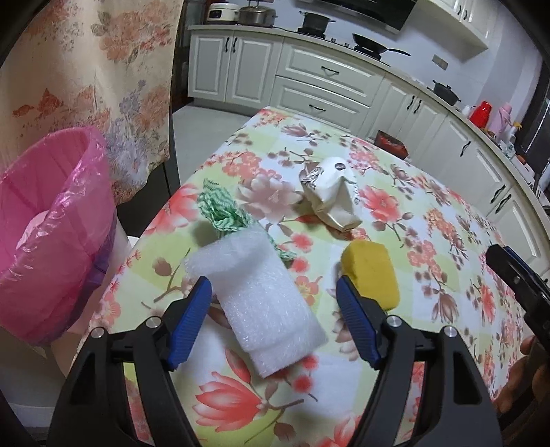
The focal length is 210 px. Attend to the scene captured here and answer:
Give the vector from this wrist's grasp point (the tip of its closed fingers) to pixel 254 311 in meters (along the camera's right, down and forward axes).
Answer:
(-0.012, 0.021, 0.000)

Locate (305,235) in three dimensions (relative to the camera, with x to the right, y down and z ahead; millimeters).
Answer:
(32, 9, 218)

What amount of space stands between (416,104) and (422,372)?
166.0cm

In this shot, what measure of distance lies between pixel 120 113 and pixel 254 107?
1415mm

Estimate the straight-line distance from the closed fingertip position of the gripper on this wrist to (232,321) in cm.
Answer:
3.9

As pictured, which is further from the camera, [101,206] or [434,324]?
[434,324]

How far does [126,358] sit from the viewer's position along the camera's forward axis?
5.6cm

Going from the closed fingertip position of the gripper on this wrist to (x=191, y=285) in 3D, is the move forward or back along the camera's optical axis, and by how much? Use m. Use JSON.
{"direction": "forward", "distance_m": 0.034}

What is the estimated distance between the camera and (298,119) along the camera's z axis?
0.392 metres

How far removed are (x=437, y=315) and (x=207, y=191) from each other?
29.3 cm

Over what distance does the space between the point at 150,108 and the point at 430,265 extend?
0.619m

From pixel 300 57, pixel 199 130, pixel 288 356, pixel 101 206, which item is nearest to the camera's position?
pixel 288 356

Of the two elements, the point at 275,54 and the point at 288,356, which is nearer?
the point at 288,356

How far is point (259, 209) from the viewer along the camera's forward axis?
0.227m

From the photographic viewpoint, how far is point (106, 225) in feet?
0.522

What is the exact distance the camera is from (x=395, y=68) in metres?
1.268

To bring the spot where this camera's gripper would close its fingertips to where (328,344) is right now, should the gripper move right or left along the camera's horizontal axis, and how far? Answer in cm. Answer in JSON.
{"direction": "right", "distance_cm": 4.6}

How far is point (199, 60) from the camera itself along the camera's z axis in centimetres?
122.8

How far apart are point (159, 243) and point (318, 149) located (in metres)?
0.277

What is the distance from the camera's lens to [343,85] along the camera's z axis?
1190 mm

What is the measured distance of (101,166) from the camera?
0.142m

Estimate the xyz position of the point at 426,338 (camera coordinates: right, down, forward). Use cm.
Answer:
(6.4, 4.7, 6.2)

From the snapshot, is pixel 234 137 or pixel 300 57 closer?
pixel 234 137

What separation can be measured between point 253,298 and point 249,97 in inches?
66.83

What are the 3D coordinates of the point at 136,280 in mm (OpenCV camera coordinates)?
(-121, 47, 154)

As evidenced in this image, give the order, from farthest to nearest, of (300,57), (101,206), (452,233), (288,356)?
(300,57) > (452,233) > (101,206) > (288,356)

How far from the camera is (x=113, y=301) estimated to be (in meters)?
0.137
